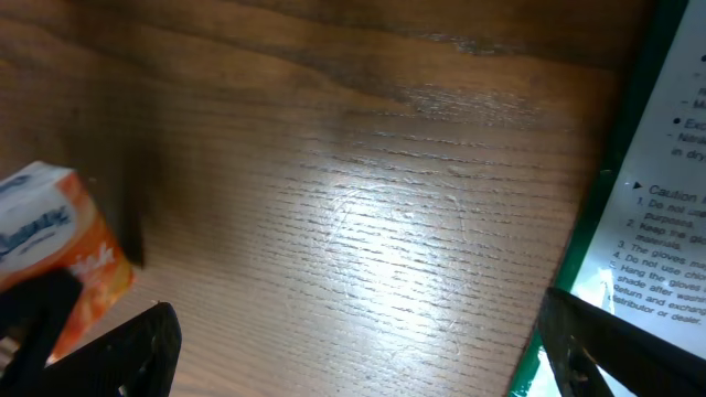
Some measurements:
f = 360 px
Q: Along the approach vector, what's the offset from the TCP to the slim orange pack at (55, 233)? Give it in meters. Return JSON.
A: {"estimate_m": 0.052}
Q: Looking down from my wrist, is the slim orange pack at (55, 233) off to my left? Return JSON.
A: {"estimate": true}
